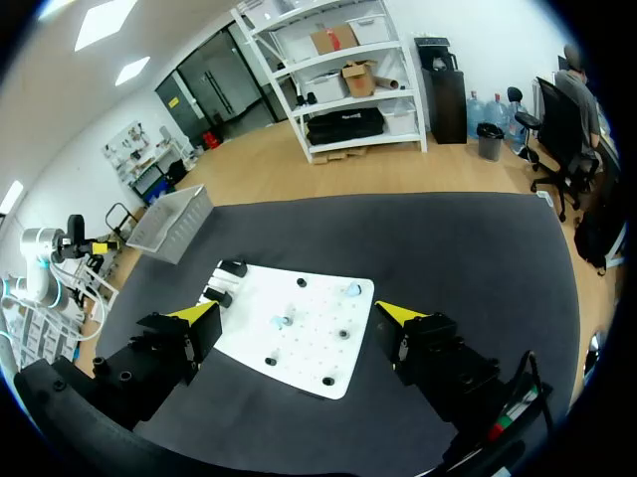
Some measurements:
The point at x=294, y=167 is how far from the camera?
~2.11 meters

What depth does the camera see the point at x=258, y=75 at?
~2.78 meters

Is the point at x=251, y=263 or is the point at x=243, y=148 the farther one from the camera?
The point at x=243, y=148

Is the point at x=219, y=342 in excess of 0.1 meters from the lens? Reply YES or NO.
YES

